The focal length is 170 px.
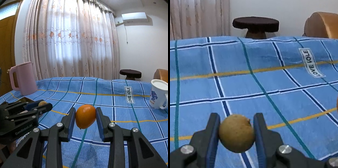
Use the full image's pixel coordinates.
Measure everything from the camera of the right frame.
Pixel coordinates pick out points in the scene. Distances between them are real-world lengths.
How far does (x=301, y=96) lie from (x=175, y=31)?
4.642 feet

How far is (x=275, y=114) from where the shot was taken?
0.253m

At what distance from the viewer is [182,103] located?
258 mm

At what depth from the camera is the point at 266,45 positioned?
15.10 inches

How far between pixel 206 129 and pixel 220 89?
0.208 meters

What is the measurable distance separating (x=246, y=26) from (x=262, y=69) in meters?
1.720

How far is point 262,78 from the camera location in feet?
1.124

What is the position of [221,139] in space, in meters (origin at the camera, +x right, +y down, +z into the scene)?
(-0.022, 0.037, 0.106)

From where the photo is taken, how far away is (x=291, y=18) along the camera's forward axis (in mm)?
2316

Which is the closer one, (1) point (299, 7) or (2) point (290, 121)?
(2) point (290, 121)

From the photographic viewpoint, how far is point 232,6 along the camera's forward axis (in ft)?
7.695

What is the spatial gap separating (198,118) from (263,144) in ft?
0.562

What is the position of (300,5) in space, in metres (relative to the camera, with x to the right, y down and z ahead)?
(0.719, -1.146, 2.198)

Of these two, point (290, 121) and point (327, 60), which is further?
point (327, 60)

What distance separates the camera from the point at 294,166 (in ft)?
0.227

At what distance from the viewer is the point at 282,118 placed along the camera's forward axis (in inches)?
9.65

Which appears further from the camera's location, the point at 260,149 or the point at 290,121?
the point at 290,121
